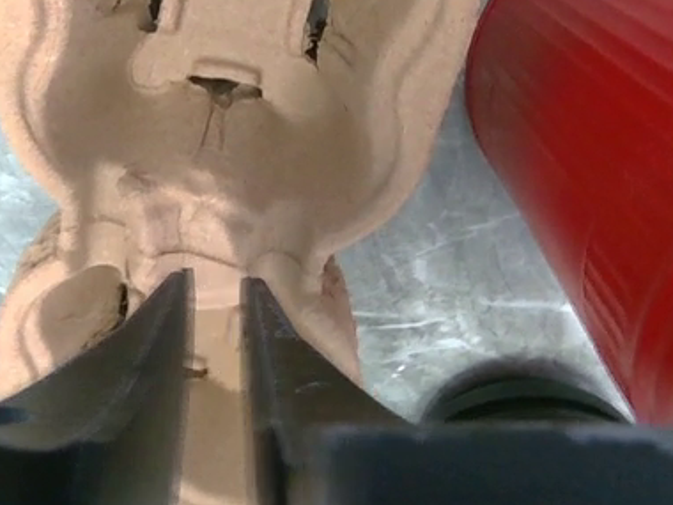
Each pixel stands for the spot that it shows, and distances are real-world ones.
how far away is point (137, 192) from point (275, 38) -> From point (275, 38) to point (137, 192) it is 5.1 centimeters.
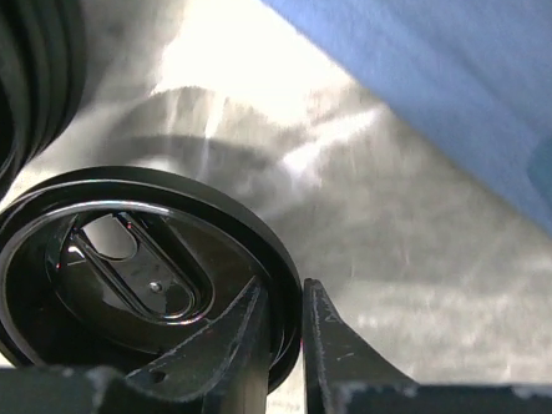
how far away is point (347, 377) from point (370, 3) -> From point (370, 3) to point (347, 377) it is 8.1 centimeters.
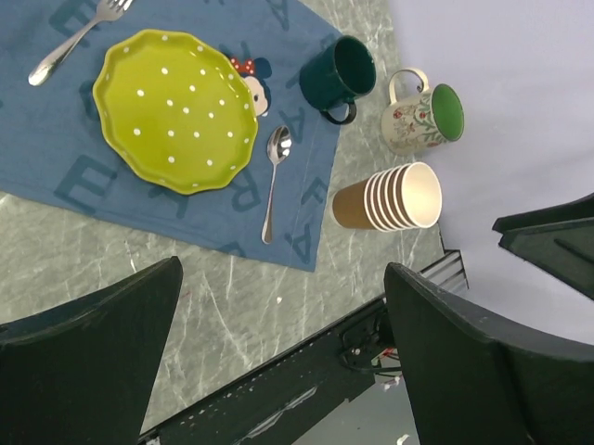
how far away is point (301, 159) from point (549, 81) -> From point (549, 81) to point (301, 159) it is 43.3 centimeters.
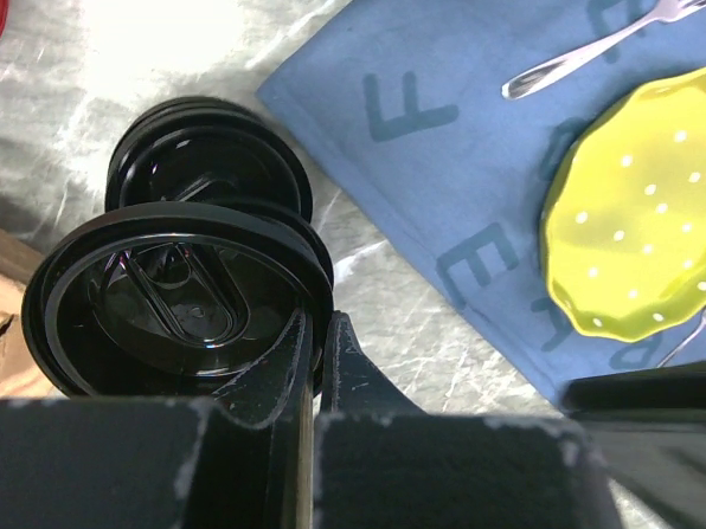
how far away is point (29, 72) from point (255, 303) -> From point (255, 303) to point (29, 72) it is 17.6 centimeters.
